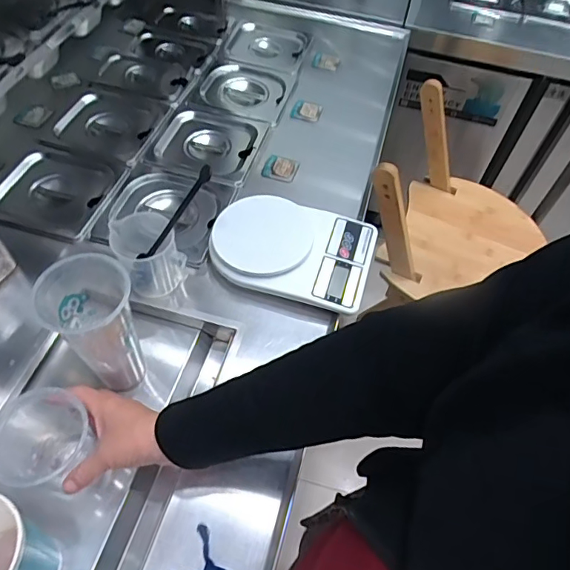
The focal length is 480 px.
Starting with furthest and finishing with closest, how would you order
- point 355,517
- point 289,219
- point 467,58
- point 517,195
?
point 517,195, point 467,58, point 289,219, point 355,517

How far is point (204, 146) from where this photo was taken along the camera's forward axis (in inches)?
30.68

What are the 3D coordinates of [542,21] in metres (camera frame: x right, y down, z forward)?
(0.596, -0.610, 1.069)

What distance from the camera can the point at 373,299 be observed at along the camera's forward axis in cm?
148.3

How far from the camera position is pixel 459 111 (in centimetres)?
116.3

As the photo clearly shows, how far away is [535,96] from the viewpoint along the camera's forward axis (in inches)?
43.33

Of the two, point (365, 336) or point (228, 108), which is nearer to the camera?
point (365, 336)

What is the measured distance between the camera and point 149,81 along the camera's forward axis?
2.705 feet

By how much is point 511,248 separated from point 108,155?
2.413 ft

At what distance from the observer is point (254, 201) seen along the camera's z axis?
26.03 inches

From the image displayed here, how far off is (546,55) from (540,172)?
0.32 meters

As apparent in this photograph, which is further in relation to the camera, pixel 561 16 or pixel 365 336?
pixel 561 16

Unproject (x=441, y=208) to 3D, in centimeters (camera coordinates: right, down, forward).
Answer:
(32.3, -15.9, 97.6)

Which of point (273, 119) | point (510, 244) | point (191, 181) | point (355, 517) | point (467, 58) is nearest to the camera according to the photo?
point (355, 517)

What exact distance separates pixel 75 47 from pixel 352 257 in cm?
63.9

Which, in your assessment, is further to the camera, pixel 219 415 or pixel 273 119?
pixel 273 119

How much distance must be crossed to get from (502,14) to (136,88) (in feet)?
2.85

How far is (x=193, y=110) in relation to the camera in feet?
2.64

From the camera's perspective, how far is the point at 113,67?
0.83 metres

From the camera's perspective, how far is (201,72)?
0.88m

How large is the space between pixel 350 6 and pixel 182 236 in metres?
1.01

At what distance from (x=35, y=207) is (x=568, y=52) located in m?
1.11

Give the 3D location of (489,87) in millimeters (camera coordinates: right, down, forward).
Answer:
(483, -466, 1099)
